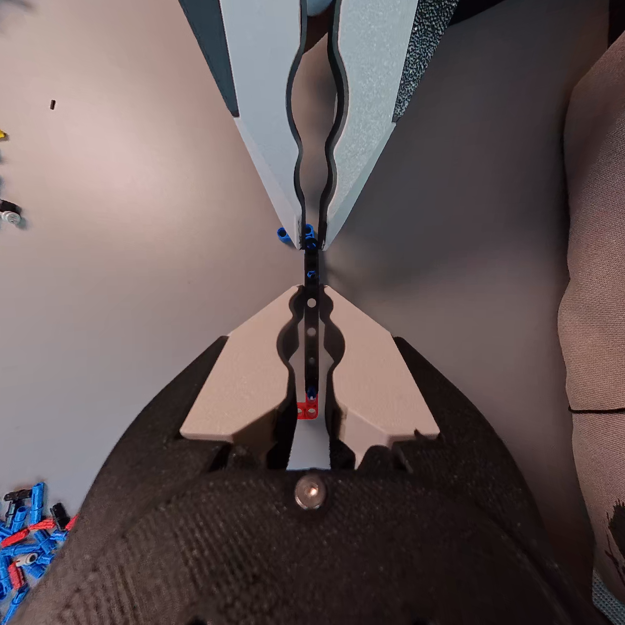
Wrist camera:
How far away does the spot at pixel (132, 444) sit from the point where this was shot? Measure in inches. 2.4 in
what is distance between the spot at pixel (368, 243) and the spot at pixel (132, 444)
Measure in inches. 6.3 in
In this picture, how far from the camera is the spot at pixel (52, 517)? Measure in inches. 6.7 in
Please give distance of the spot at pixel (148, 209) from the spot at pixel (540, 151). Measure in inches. 10.5 in
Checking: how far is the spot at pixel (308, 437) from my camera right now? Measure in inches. 6.9 in
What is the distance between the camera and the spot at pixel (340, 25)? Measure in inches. 3.4 in
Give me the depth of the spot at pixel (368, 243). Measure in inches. 7.0 in
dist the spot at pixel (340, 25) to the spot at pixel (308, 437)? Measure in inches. 7.8 in
